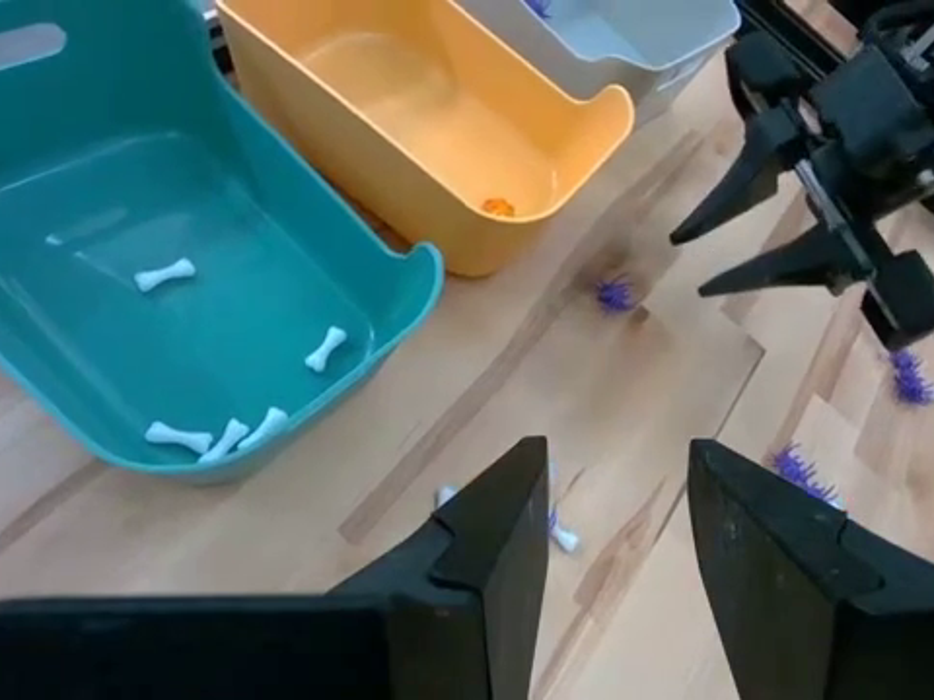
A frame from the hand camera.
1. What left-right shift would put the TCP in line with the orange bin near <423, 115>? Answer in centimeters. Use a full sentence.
Compared with the fingertips, the orange bin near <423, 115> sits off to the side by 10.0 centimetres left.
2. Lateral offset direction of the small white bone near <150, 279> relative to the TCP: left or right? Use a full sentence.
To line up with the small white bone near <150, 279>, the gripper must shift left.
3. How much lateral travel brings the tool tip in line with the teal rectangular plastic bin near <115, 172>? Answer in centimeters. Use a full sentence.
The left-right offset of the teal rectangular plastic bin near <115, 172> with respect to the end effector is 23.3 centimetres left.
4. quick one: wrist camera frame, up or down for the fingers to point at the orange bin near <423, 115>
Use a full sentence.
In the wrist camera frame, the gripper points at the orange bin near <423, 115> by going up.
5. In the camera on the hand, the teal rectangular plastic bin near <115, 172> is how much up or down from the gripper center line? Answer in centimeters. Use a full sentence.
In the gripper frame, the vertical correction needed to align with the teal rectangular plastic bin near <115, 172> is 3.6 centimetres up.
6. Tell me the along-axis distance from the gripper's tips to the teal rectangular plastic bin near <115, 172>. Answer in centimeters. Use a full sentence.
In the gripper's forward direction, the gap from the tips to the teal rectangular plastic bin near <115, 172> measures 22.4 centimetres.
